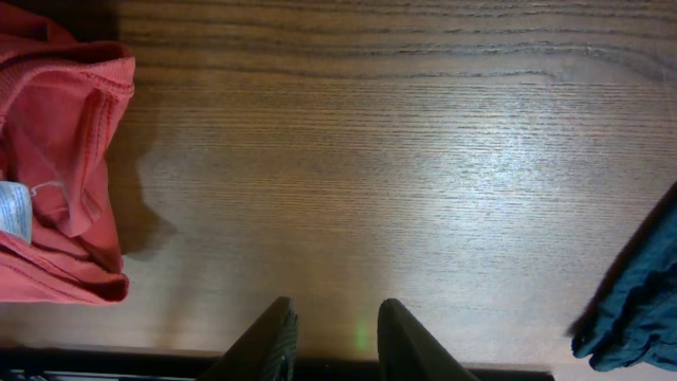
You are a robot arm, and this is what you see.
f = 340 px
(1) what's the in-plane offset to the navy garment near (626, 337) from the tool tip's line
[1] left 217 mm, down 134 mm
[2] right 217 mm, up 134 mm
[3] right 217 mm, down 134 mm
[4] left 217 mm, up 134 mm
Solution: [3] right 217 mm, down 134 mm
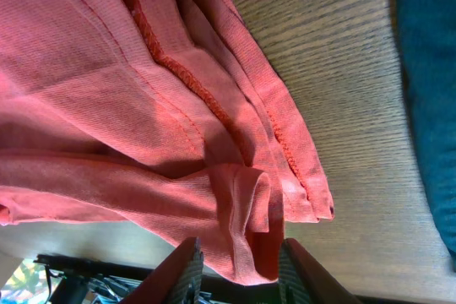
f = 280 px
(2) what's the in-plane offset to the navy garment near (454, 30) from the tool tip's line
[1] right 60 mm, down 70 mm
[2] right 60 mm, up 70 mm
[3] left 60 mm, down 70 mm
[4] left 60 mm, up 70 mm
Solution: [2] right 60 mm, up 70 mm
